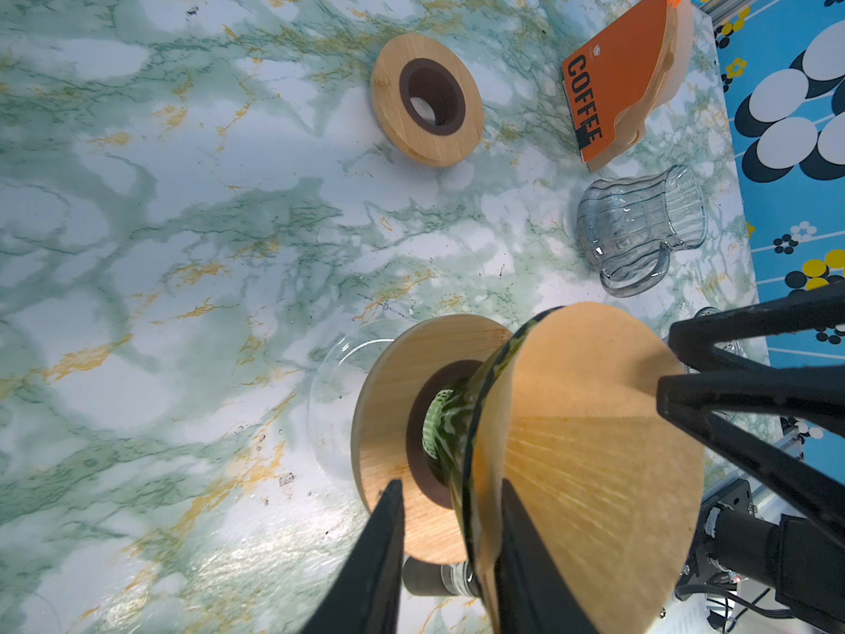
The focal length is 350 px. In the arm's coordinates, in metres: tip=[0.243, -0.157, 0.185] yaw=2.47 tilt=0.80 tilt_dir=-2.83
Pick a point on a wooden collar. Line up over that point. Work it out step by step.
Wooden collar: at (396, 395)
Where the gripper would land: (443, 498)
Gap right in the picture ≈ 0.008 m, after correcting for the viewing angle (in raw pixels, the point is left of the landing spot)
Gap up in the picture ≈ 0.020 m
Picture right, in the arm's axes = (cos(yaw), sin(yaw)) = (cos(2.47), sin(2.47)) = (-0.783, 0.622)
Picture up, in the arm's axes = (-sin(yaw), cos(yaw)) = (-0.622, -0.783)
Move = gap right × picture right + gap up × picture up = 0.008 × (-0.783, 0.622) + 0.020 × (-0.622, -0.783) = (-0.019, -0.011) m
New position = tip + move = (0.243, -0.157) + (-0.019, -0.011) = (0.224, -0.168) m
Length of the move = √((-0.019)² + (-0.011)²) = 0.022 m
Already lined up (within 0.02 m)? 0.022 ≥ 0.02, so no
